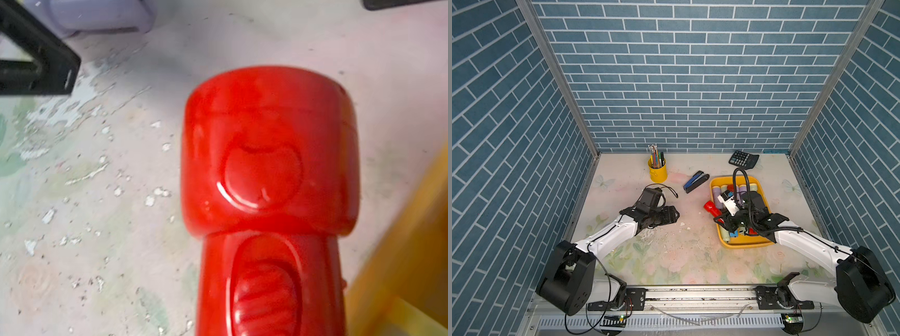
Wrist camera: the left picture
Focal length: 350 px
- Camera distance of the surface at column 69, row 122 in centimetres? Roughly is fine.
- Roughly 33 centimeters.
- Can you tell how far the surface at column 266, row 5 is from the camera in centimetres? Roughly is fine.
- Close to 30 centimeters.
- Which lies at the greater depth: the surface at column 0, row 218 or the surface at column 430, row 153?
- The surface at column 0, row 218 is the farther one.
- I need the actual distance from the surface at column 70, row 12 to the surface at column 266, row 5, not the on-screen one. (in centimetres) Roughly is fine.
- Roughly 17 centimeters.
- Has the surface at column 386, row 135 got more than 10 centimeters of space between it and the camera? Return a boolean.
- True
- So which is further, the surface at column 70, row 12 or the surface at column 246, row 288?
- The more distant is the surface at column 70, row 12.
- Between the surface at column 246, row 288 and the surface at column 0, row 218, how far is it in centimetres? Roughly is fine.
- Roughly 32 centimeters in a straight line.
